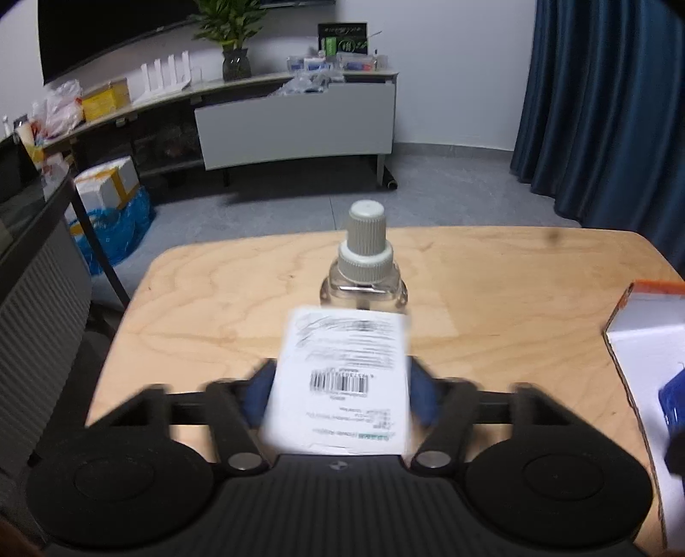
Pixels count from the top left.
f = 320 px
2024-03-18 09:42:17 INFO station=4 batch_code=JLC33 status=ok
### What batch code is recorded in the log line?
JLC33

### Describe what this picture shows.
A black gripper holds a white box with a barcode above a table, with a capped bottle just behind it and a cabinet, a plant and blue curtains in the background.

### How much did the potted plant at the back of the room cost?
The photo can't show that.

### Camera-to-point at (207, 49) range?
Close to 92.6cm.

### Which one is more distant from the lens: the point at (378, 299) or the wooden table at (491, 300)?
The wooden table at (491, 300) is farther.

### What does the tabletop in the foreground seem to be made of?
Light-coloured wood.

